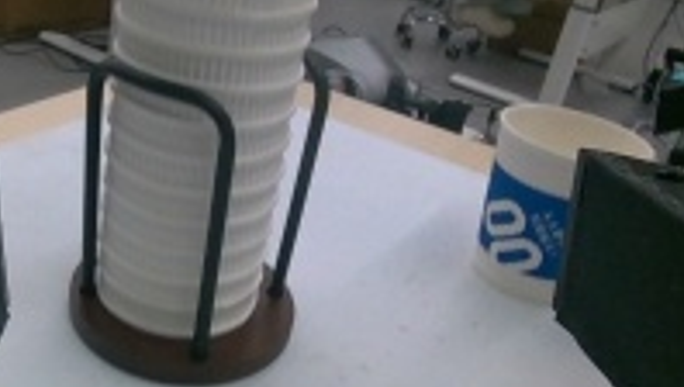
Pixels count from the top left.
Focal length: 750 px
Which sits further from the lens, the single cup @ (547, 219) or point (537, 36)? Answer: Point (537, 36).
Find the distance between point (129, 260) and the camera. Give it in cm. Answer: Approx. 31.0 cm.
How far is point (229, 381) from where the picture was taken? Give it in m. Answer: Approx. 0.320 m.
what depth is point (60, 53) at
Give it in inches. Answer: Approx. 96.2 in.
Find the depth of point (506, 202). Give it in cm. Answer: Approx. 42.4 cm.
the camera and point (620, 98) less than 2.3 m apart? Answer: No.
